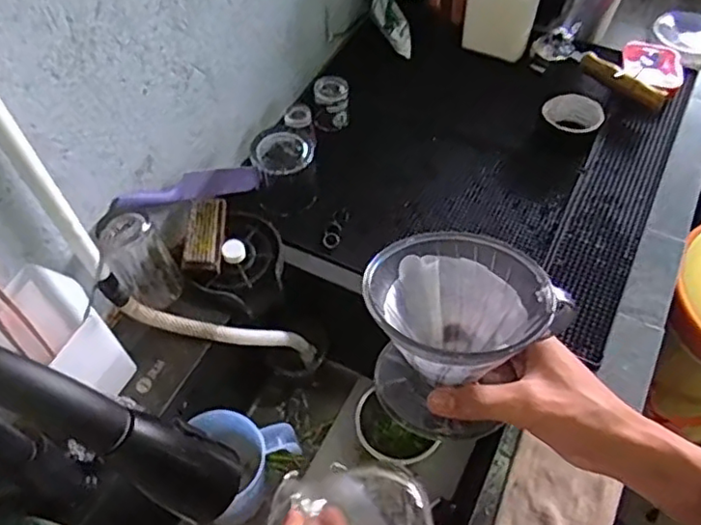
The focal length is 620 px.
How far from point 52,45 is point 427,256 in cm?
38.0

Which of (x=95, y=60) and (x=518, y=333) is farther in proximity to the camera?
(x=95, y=60)

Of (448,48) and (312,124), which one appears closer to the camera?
(312,124)

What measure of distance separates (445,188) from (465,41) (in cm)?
32.9

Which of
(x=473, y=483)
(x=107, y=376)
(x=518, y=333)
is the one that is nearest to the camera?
(x=518, y=333)

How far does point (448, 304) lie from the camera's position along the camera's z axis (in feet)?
1.42

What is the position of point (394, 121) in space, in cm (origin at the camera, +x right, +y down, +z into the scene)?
(6.5, -21.0, 92.1)

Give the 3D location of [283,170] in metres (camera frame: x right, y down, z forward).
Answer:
(-0.084, -0.116, 0.780)

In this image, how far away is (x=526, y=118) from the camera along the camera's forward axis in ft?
3.09

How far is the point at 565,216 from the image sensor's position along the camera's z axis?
2.734ft

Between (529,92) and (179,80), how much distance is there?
54.8 centimetres

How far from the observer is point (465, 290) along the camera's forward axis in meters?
0.43

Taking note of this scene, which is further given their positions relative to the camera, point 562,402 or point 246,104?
point 246,104

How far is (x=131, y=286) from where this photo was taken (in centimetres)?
71.0

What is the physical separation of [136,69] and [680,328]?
82.0 cm

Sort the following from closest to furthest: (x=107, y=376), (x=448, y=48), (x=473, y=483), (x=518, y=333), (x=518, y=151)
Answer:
(x=518, y=333)
(x=107, y=376)
(x=473, y=483)
(x=518, y=151)
(x=448, y=48)

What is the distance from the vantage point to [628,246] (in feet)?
2.68

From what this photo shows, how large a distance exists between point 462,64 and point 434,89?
87 millimetres

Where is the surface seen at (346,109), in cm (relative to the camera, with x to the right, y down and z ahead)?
(-0.6, -22.6, 91.6)

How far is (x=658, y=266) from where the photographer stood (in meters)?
0.80

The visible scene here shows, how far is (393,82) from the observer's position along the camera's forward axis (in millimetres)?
962

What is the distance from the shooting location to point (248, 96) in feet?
2.81

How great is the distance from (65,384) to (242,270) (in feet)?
1.49
